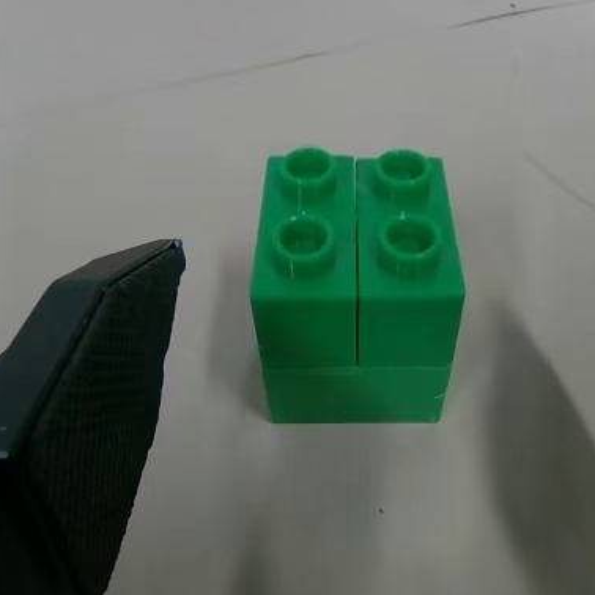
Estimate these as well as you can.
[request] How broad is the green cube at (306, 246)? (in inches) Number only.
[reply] 0.6
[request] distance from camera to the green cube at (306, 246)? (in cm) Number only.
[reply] 10.0
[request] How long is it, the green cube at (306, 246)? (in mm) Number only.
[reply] 37
